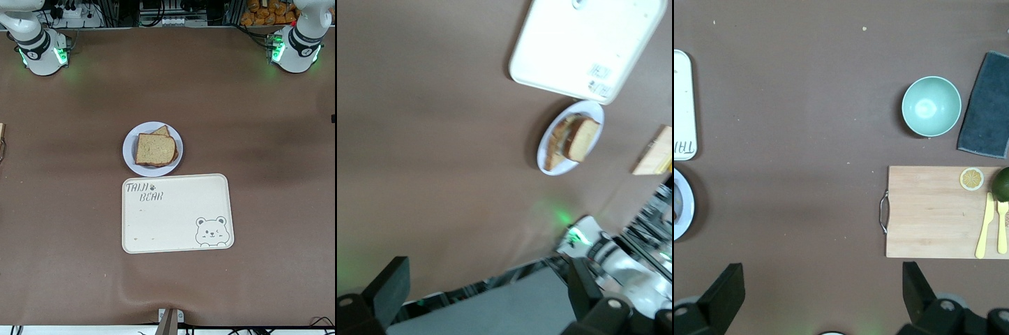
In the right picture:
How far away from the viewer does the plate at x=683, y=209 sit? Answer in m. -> 0.669 m
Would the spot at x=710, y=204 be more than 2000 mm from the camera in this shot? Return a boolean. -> false
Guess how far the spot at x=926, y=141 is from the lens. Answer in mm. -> 665 mm
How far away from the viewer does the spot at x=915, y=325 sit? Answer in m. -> 0.090 m
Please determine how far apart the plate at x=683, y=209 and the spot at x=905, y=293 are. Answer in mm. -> 680 mm
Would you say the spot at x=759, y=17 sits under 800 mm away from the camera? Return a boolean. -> true
